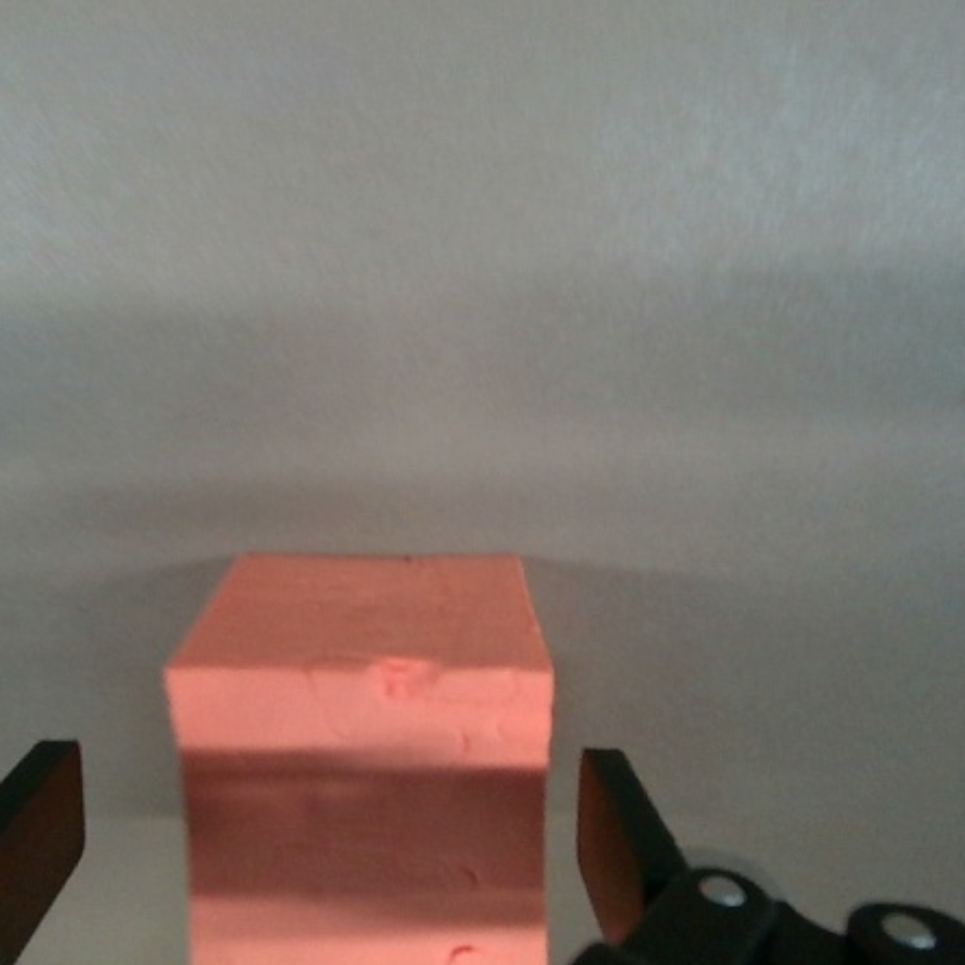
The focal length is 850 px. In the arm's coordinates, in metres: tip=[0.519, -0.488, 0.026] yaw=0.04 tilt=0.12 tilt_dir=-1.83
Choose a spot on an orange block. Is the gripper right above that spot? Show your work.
Orange block: pixel (361, 700)
Where the gripper would land: (332, 795)
Gap right in the image ~ 0.008 m
Gap up in the image ~ 0.036 m
Image right, in the arm's axes = (cos(yaw), sin(yaw)) = (cos(0.04), sin(0.04)) = (0.999, 0.040)
Image up, in the arm's axes = (-sin(yaw), cos(yaw)) = (-0.040, 0.999)
Move = gap right * image right + gap up * image up = 0.008 * (0.999, 0.040) + 0.036 * (-0.040, 0.999) = (0.007, 0.036) m
Target = tip + move = (0.519, -0.488) + (0.007, 0.036) = (0.526, -0.452) m
Distance to move = sqrt(0.007**2 + 0.036**2) = 0.037 m
Lined up (within 0.02 m)? 0.037 >= 0.02, so no
